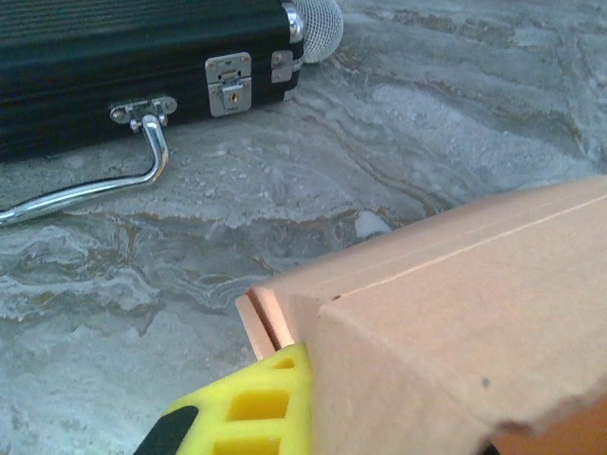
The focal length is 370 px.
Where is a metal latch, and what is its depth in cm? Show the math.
Pixel: (229, 71)
Edges: (208, 87), (251, 82)
Apparent size = √((251 - 208)² + (87 - 82)²) = 43 px
Real size ≈ 2.6 cm
Distance from the camera = focal length · real size / apparent size = 370 · 2.6 / 43 = 22.4 cm
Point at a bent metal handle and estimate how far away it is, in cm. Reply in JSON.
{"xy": [60, 199], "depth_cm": 19.4}
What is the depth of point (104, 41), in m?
0.18
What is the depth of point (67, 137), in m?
0.21
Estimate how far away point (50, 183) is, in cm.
20.9
